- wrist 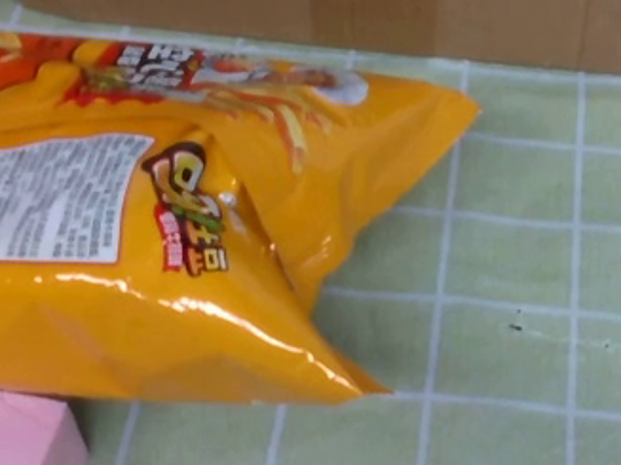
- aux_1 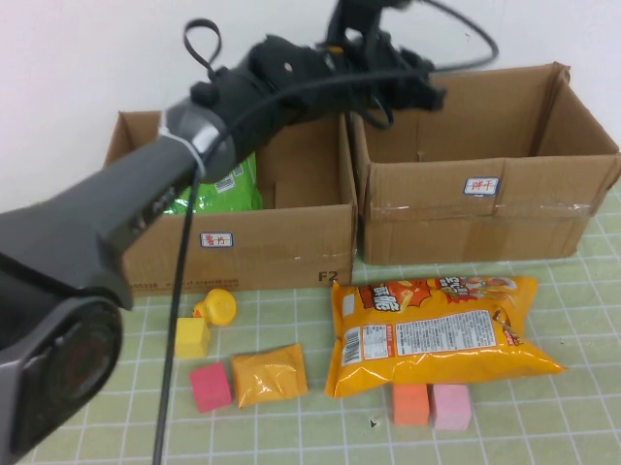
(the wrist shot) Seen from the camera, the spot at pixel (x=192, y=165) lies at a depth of 31.8 cm.
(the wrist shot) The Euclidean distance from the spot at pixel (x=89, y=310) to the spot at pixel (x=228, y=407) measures 8.5 cm.
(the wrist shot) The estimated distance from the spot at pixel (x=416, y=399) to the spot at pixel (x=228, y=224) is 10.0 cm.
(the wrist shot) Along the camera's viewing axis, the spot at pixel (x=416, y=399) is 37.5 cm out.
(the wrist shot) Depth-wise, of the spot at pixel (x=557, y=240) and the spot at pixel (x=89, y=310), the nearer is the spot at pixel (x=89, y=310).
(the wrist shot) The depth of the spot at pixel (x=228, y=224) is 31.5 cm.
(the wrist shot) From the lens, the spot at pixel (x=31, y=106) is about 35.3 cm away.
